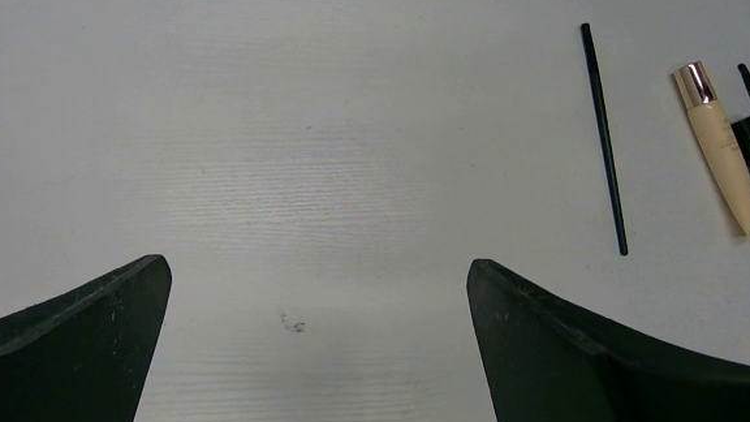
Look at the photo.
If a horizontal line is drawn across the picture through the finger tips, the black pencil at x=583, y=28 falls above it.
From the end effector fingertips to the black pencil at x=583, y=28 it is 0.31 metres.
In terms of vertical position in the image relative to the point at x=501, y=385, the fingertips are further up.
